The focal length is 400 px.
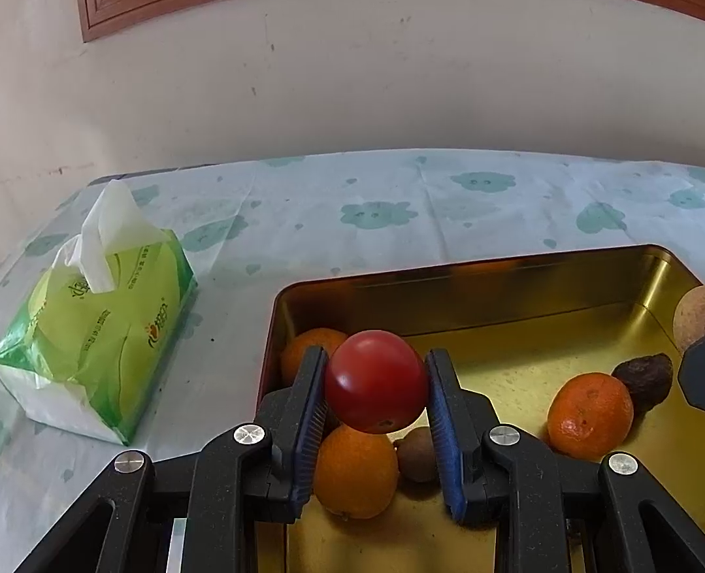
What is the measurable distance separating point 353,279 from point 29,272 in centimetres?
36.7

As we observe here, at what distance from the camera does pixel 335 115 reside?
556 mm

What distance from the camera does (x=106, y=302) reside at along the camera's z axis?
193 millimetres

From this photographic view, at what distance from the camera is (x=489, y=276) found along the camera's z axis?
204 millimetres

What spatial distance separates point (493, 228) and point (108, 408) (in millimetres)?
300

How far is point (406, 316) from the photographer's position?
21.8 centimetres

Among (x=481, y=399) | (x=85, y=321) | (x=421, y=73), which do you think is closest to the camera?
(x=481, y=399)

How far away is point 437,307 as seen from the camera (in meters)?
0.21

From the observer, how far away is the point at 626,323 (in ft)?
0.71

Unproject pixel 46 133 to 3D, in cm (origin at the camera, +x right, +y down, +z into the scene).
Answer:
(-67.2, -31.0, 63.8)

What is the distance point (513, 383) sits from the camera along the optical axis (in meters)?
0.20

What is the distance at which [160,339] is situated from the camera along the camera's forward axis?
8.50 inches

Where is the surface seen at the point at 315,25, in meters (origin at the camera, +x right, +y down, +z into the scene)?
(-0.056, -0.360, 0.472)

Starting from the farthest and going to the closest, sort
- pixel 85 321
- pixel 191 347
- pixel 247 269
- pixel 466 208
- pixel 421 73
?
pixel 421 73
pixel 466 208
pixel 247 269
pixel 191 347
pixel 85 321

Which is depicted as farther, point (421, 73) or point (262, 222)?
point (421, 73)

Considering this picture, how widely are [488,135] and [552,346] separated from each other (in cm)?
42.1

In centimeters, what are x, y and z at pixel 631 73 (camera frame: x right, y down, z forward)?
(40.9, -30.6, 42.3)

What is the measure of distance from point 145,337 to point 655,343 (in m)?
0.30

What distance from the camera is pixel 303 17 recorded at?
46.7cm

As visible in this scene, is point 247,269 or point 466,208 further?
point 466,208

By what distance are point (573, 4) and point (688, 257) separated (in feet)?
1.26

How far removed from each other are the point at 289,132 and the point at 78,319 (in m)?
0.48

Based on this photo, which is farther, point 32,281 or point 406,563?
point 32,281
